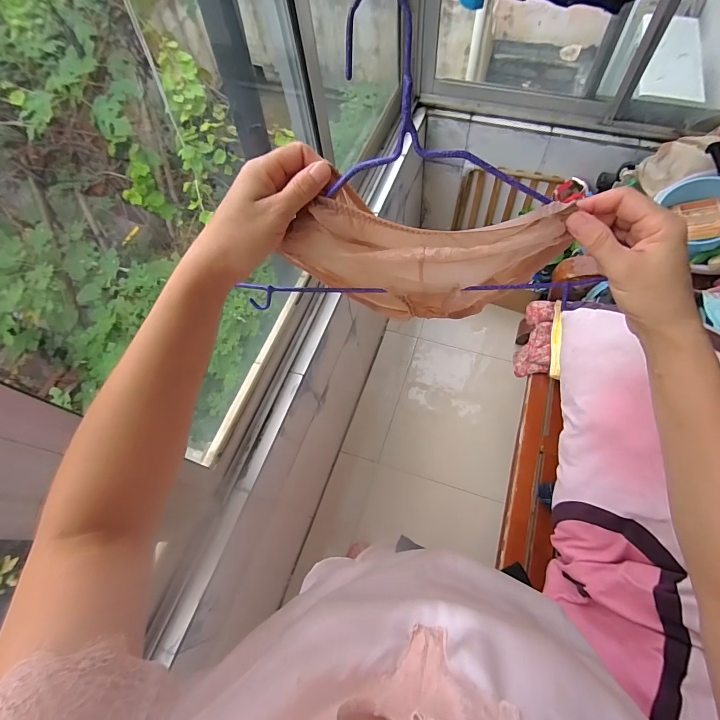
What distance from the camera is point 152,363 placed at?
27.7 centimetres

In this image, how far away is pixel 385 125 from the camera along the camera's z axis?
1.279m

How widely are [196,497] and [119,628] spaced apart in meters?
0.535

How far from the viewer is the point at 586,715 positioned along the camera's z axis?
0.188m

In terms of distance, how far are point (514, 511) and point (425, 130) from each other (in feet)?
4.671

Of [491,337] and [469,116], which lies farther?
[491,337]

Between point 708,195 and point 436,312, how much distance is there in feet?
3.754

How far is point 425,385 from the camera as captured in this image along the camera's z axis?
160.1 cm

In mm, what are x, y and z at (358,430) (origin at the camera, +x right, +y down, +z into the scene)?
(-1, 291, 1509)

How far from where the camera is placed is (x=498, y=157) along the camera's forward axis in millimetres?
1406

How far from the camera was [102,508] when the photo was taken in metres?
0.269

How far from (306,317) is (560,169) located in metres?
1.160

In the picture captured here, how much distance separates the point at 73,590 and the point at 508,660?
27.9cm

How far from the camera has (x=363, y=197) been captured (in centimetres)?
119.9

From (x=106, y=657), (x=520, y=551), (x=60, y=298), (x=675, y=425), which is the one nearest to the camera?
(x=106, y=657)

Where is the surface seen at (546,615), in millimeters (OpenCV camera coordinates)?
(181, 246, 336)

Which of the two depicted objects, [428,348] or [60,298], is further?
[60,298]

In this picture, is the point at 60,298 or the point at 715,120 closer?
the point at 715,120

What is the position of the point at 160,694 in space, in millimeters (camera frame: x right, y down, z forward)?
(-119, 202, 226)

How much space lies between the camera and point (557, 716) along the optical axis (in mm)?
185

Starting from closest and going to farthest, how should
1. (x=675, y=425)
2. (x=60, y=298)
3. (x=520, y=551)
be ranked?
(x=675, y=425) < (x=520, y=551) < (x=60, y=298)

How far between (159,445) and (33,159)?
2.661 m

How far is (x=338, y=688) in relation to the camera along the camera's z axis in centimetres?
20.7
